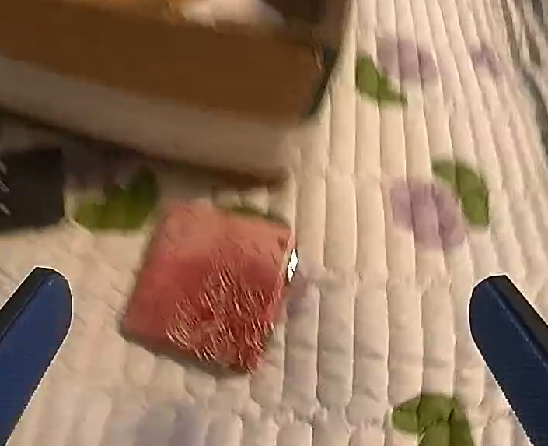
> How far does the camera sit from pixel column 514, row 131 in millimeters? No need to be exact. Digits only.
281
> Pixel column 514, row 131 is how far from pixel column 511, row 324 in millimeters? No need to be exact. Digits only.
235
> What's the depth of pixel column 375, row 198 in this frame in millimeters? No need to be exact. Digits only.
247
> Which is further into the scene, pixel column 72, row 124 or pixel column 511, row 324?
pixel column 72, row 124
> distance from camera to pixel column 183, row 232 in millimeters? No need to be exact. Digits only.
228
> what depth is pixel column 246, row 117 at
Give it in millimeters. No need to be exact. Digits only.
194
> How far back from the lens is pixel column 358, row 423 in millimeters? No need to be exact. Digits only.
188
